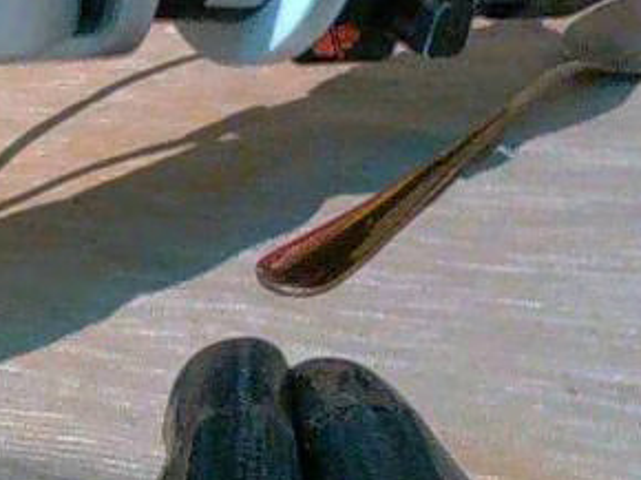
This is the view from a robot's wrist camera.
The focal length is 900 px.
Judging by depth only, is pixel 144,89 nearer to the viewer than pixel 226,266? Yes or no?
no

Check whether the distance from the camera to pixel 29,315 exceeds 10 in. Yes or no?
no

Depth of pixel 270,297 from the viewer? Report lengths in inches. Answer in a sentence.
I'd estimate 7.3 in.

